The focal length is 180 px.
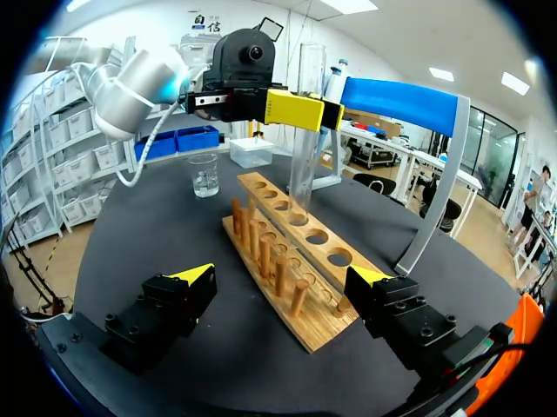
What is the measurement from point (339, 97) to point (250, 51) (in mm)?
202

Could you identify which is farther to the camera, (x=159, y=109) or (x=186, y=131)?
(x=186, y=131)

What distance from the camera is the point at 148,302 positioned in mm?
53

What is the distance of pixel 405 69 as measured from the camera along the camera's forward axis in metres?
3.06

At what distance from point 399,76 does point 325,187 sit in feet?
18.69

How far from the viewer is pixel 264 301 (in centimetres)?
18.9

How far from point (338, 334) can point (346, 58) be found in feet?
12.69

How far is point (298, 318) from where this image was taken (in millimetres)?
159

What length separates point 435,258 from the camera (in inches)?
9.38

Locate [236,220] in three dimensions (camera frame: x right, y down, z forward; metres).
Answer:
(-0.064, 0.024, 0.250)

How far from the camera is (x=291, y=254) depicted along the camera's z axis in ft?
0.79

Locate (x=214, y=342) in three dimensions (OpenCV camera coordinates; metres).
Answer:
(-0.068, 0.141, 0.136)

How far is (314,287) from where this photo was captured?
19.2 cm

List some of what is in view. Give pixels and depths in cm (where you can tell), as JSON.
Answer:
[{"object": "tube", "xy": [302, 168], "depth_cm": 15.2}, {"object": "glass beaker", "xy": [204, 174]}, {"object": "rack", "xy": [287, 261]}, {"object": "white box", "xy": [254, 152], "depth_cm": 53.1}]

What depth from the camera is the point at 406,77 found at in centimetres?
364.3

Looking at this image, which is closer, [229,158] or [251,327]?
[251,327]

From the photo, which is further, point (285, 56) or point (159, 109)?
point (285, 56)

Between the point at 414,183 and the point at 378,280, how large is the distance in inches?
105.34
